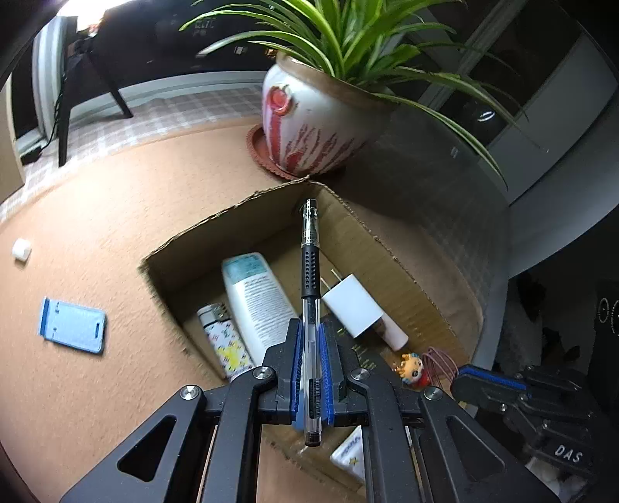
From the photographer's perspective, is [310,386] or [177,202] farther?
[177,202]

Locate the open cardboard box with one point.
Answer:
(405, 267)

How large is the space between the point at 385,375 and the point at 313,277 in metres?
0.129

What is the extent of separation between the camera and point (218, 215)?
0.504 ft

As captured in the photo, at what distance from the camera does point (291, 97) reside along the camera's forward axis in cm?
18.8

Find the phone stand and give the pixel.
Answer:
(72, 325)

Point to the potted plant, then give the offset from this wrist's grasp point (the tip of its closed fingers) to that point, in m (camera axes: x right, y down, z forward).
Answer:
(310, 127), offset (0.000, -0.171, 0.080)

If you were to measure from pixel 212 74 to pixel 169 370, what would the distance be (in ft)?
1.791

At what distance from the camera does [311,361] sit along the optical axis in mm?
112

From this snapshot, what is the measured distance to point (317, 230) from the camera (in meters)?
0.143

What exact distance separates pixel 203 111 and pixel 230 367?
391 mm

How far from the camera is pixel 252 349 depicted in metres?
0.157

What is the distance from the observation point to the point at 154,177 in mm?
219

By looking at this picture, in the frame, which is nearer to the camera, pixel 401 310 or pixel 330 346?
pixel 330 346

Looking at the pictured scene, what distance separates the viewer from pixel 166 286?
0.156m

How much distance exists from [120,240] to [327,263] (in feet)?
0.699

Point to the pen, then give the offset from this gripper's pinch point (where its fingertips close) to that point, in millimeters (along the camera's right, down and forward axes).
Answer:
(310, 270), offset (0, -31, 1)

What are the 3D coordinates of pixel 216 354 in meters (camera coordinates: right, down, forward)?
(-0.071, 0.069, 0.162)

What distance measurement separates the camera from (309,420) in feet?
0.338

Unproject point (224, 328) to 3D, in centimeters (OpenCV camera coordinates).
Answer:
(-6.4, 4.8, 16.4)
